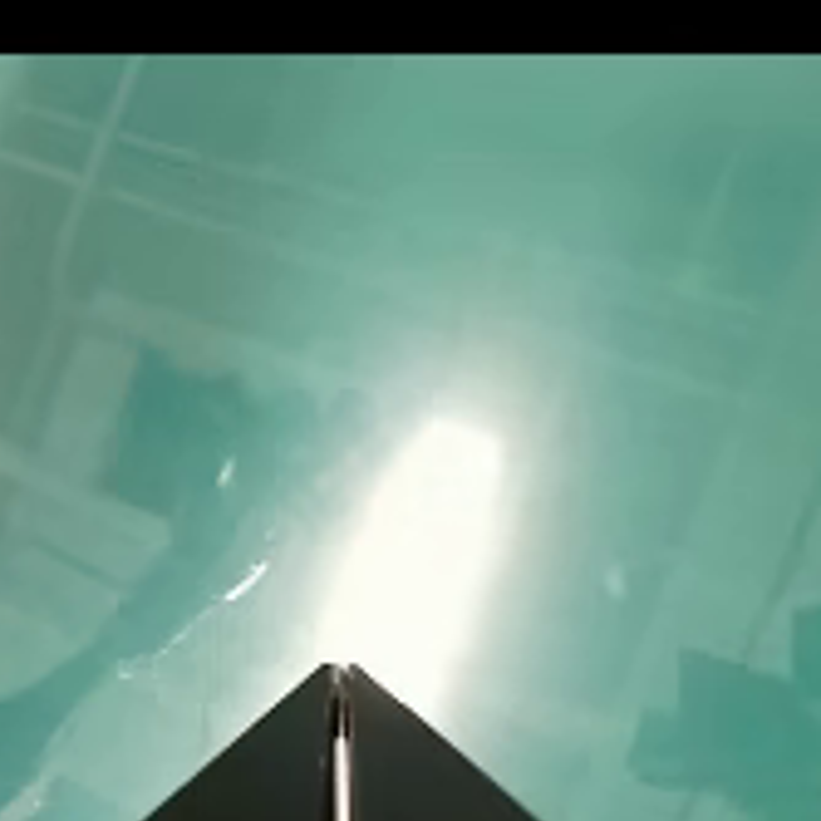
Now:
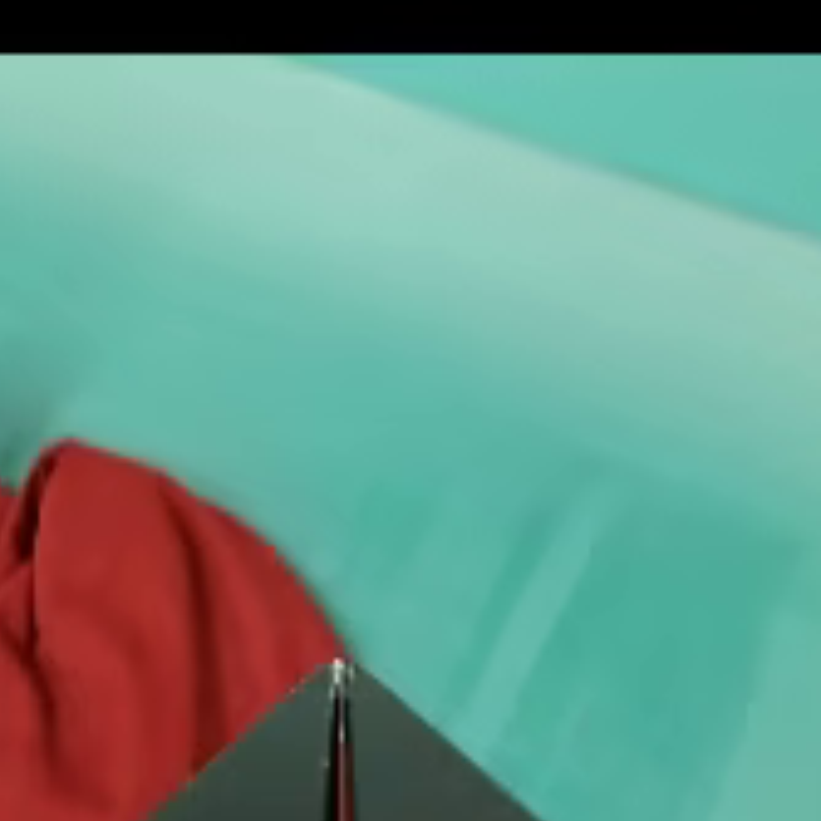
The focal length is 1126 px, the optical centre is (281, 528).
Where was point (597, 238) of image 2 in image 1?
out of view
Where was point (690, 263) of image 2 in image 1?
out of view
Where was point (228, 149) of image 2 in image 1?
out of view
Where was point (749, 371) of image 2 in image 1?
out of view
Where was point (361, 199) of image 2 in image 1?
out of view
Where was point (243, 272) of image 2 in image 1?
out of view
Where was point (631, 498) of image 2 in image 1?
out of view
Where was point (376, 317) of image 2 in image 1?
out of view
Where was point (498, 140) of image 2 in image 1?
out of view
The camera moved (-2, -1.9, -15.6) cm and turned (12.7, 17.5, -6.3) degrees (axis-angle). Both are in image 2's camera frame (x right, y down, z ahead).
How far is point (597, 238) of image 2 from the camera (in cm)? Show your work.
In image 1: out of view, so can't triangulate
Depth ≈ 61.9 cm
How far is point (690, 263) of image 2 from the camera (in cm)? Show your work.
In image 1: out of view, so can't triangulate
Depth ≈ 60.9 cm
